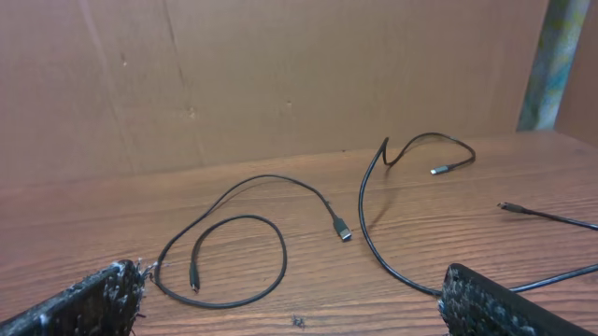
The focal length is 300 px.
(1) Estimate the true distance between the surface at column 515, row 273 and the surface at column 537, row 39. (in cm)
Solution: 47.8
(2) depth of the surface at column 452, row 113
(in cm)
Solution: 60.8
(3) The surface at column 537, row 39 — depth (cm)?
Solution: 55.4
